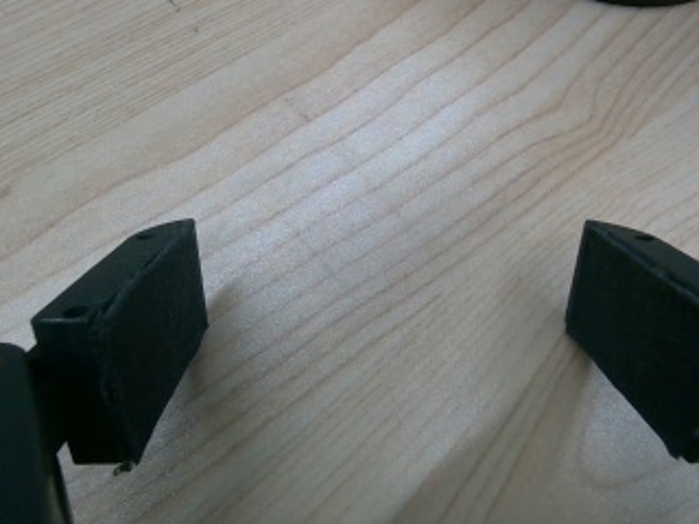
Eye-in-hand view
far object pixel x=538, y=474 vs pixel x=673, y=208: Pixel x=673, y=208
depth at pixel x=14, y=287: 0.105 metres
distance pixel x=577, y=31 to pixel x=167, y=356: 0.142 metres
